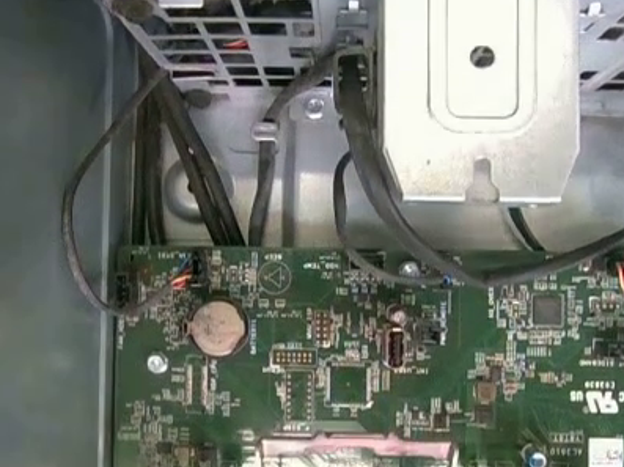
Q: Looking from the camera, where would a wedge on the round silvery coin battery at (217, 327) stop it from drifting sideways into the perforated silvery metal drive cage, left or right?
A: right
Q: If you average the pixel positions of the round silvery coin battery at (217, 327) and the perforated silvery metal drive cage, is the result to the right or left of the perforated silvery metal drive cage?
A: left
